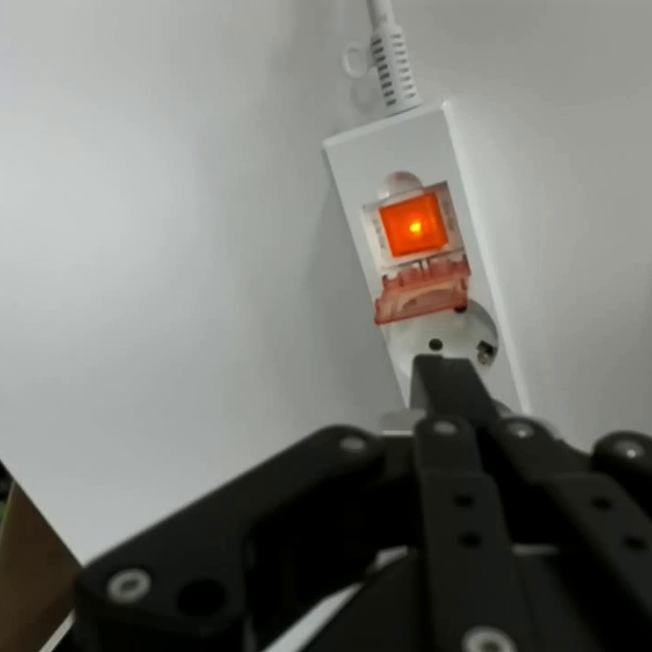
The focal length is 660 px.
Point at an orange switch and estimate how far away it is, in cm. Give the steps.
Position in the image: (413, 218)
Edge pixels: (385, 236), (442, 218)
Apparent size = sqrt((442 - 385)**2 + (236 - 218)**2) = 60 px
Physical size ~ 2.1 cm
Depth = focal length * physical size / apparent size = 660 * 2.1 / 60 = 23.1 cm
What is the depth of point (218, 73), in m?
0.277
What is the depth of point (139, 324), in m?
0.328
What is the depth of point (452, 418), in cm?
13.1
